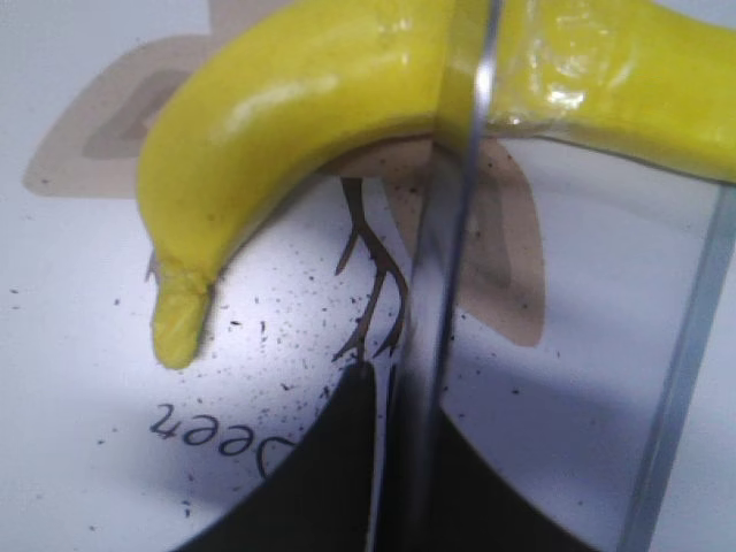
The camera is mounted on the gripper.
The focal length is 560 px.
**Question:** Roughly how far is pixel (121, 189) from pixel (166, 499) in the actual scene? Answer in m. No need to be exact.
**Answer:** 0.08

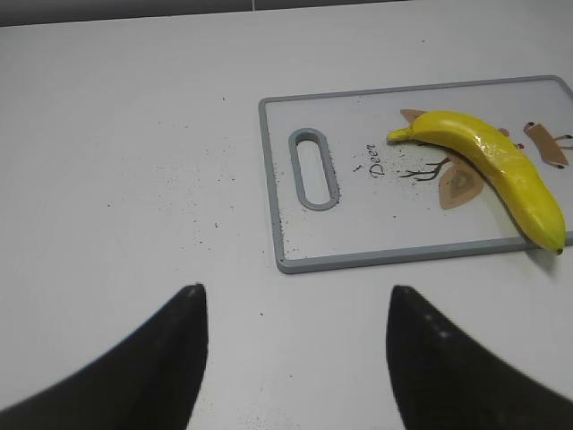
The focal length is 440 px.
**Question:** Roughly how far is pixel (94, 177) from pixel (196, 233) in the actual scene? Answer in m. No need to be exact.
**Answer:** 0.13

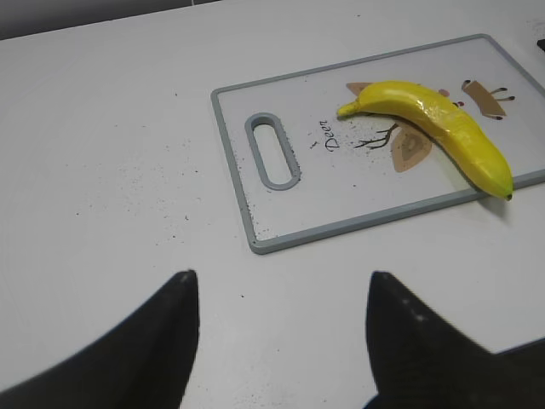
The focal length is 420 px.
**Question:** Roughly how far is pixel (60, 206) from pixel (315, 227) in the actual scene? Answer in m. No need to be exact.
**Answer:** 0.25

